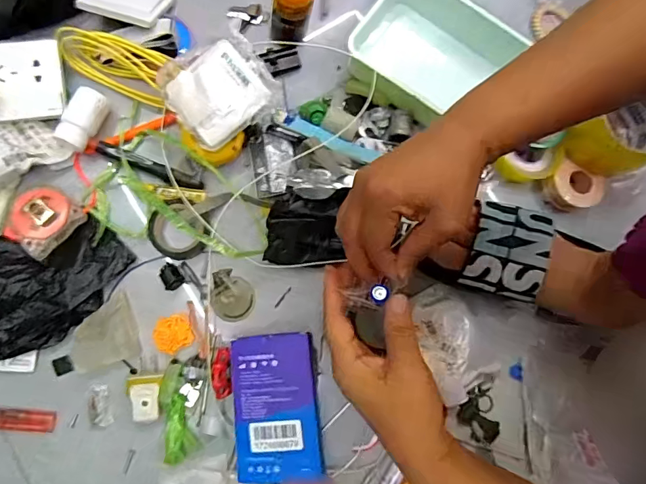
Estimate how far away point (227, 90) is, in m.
0.447
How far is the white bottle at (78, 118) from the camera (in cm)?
48.3
